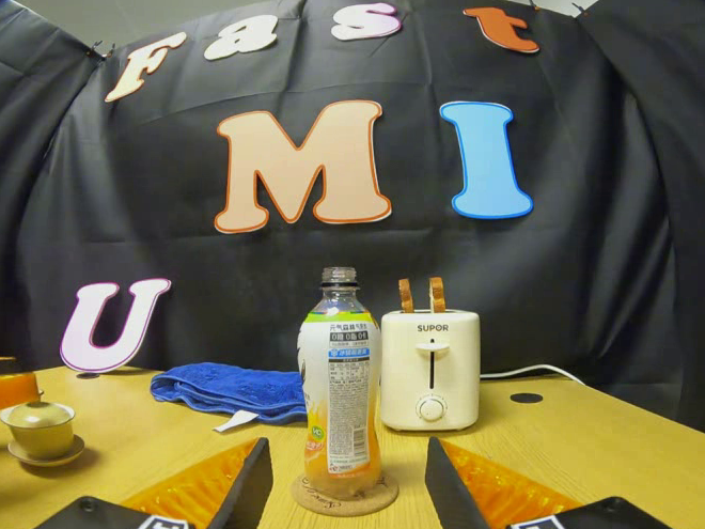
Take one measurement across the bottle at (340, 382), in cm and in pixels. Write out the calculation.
Physical size ≈ 5.8 cm
Edges: (303, 383), (378, 382)
Apparent size = sqrt((378 - 303)^2 + (383 - 382)^2) = 75 px
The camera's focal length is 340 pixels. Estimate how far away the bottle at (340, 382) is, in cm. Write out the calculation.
Distance from the camera = focal length * physical size / apparent size = 340 * 5.8 / 75 = 26.3 cm
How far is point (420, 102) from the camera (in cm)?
70.7
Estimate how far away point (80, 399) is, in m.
0.470
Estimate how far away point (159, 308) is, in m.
0.802
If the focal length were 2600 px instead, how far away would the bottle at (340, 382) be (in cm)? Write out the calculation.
Distance from the camera = focal length * physical size / apparent size = 2600 * 5.8 / 75 = 201.1 cm
